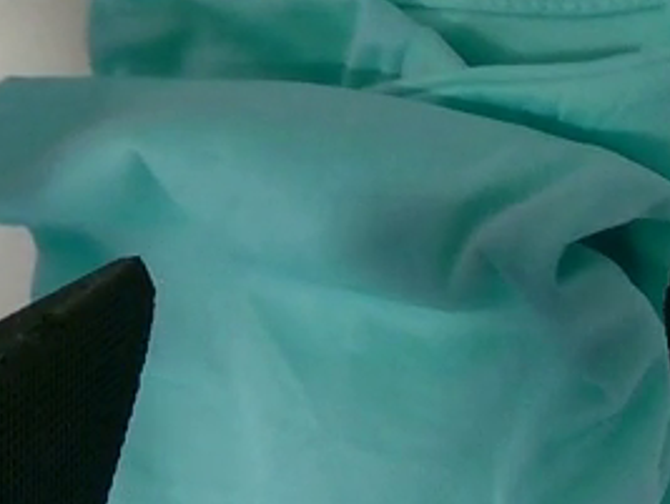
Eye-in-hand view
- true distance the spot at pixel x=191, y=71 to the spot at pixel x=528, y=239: 5.6 inches
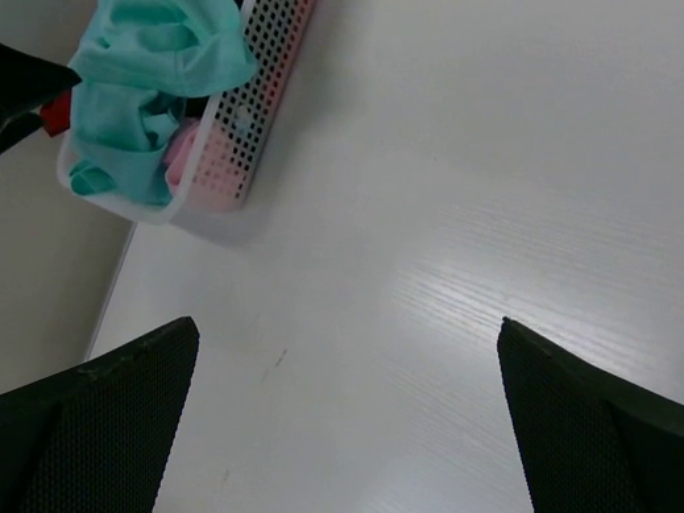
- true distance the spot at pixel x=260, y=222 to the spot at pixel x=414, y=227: 7.3 inches
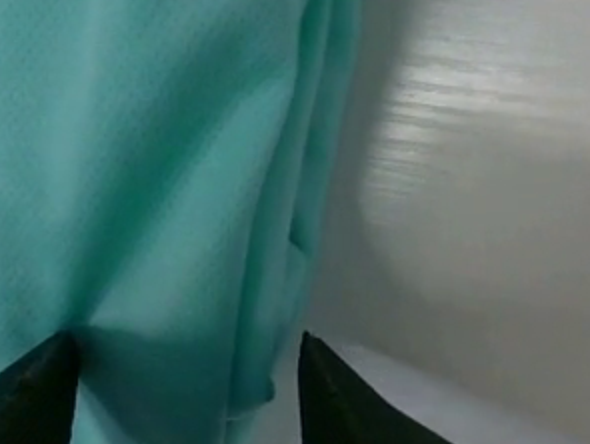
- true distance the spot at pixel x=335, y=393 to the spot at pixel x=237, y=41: 2.1 inches
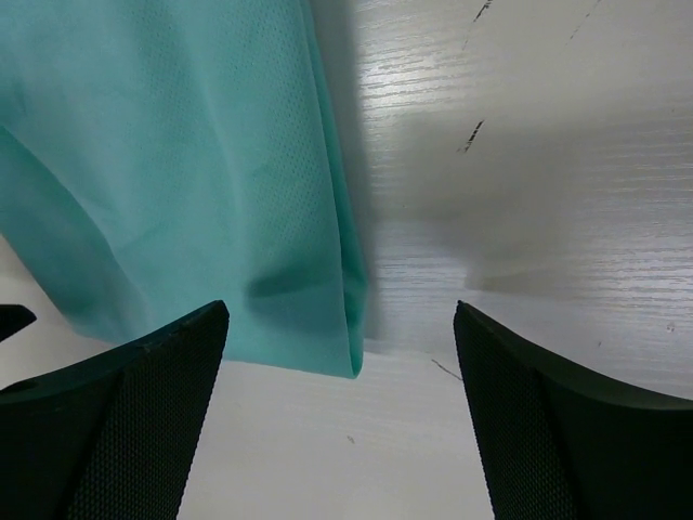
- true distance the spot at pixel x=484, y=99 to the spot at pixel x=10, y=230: 9.2 inches
